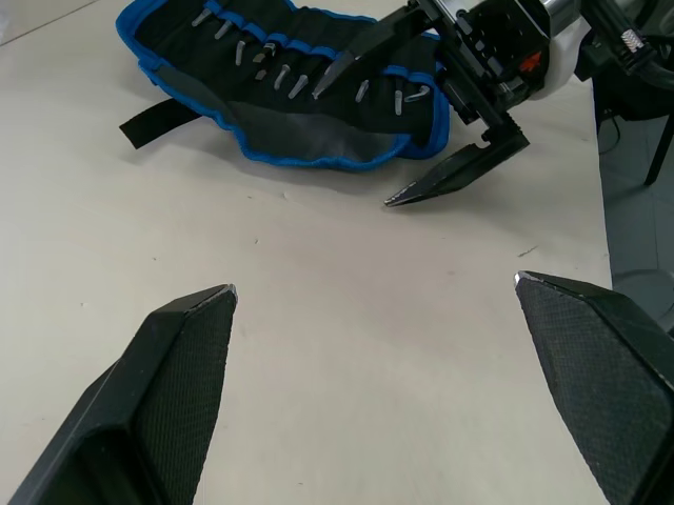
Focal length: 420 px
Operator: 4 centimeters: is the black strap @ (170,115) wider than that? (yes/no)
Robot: No.
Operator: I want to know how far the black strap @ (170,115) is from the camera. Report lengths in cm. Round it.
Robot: Close to 24 centimeters.
